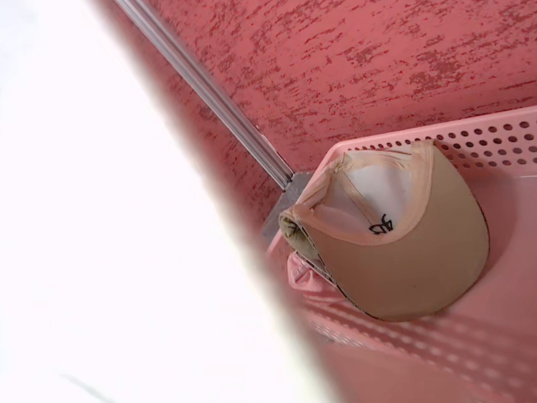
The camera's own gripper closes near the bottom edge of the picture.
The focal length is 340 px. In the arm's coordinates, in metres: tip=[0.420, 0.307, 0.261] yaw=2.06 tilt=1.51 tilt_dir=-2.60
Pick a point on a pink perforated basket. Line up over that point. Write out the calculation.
Pink perforated basket: pixel (535, 158)
Spot straight below the gripper: below the picture
Gap right in the picture: about 0.160 m
Gap up in the picture: about 0.267 m
Picture right, in the arm's axes = (cos(yaw), sin(yaw)) = (cos(2.06), sin(2.06)) = (-0.470, 0.883)
Picture up, in the arm's axes = (-sin(yaw), cos(yaw)) = (-0.883, -0.470)
Move = gap right * picture right + gap up * picture up = 0.160 * (-0.470, 0.883) + 0.267 * (-0.883, -0.470) = (-0.311, 0.016) m
New position = tip + move = (0.420, 0.307) + (-0.311, 0.016) = (0.109, 0.323) m
Distance to move = sqrt((-0.311)^2 + 0.016^2) = 0.311 m
Lined up to begin with (within 0.02 m)? 0.311 >= 0.02, so no
